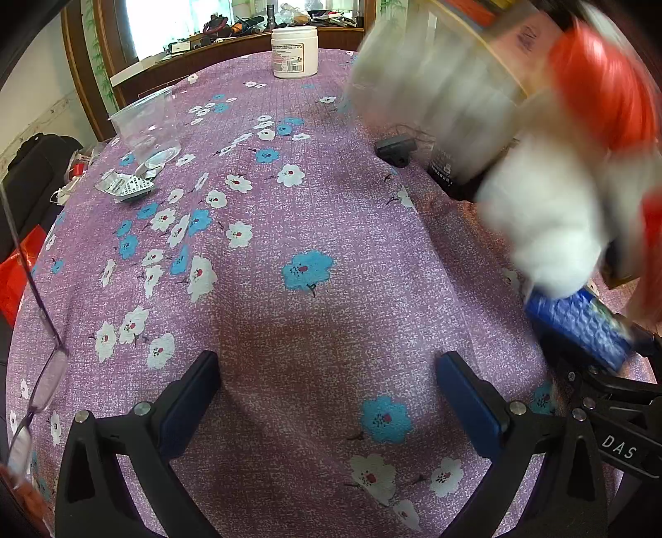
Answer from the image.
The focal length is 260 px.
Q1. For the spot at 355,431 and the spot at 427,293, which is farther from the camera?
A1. the spot at 427,293

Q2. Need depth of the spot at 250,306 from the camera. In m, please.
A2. about 0.127 metres

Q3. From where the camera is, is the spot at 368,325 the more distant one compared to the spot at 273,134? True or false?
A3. false

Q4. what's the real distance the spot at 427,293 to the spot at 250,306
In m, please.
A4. about 0.093 metres

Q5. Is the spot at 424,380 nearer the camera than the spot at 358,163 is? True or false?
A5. true

